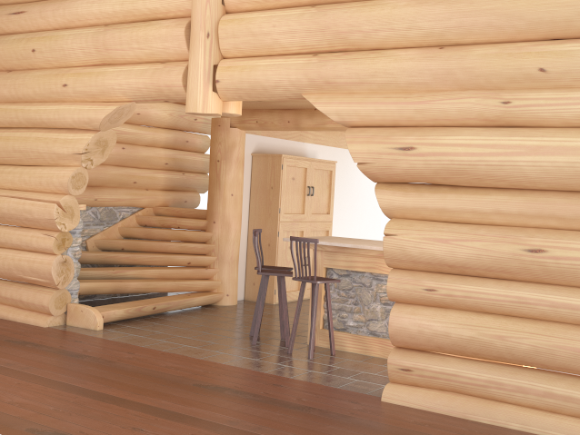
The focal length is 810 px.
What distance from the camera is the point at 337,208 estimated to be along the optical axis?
15.8m

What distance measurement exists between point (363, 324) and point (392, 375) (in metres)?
2.08

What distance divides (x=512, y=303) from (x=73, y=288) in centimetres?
562

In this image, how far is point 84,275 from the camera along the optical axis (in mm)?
11047

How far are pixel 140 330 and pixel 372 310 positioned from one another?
287cm

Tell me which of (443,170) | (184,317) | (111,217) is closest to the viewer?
(443,170)

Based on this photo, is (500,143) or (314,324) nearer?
(500,143)

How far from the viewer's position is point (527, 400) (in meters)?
6.73

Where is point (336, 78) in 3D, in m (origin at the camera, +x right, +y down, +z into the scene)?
(0.44, -1.32, 7.64)

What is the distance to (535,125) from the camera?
681cm

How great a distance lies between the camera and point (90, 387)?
7046mm

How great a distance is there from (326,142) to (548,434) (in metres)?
9.38

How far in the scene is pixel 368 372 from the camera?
8406 millimetres

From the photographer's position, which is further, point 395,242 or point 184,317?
point 184,317

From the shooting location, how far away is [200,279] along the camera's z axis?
40.7 feet

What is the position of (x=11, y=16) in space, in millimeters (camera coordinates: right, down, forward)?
(-3606, -2601, 10180)

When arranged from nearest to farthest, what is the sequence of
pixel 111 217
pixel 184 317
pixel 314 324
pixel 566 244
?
pixel 566 244 → pixel 314 324 → pixel 184 317 → pixel 111 217

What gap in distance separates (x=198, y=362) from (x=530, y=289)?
343cm

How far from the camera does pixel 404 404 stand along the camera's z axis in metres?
7.18

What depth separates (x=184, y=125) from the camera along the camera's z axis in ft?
44.2

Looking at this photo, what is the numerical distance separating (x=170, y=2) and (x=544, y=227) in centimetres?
466

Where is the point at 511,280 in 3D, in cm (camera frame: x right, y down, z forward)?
(186, 52, 692)
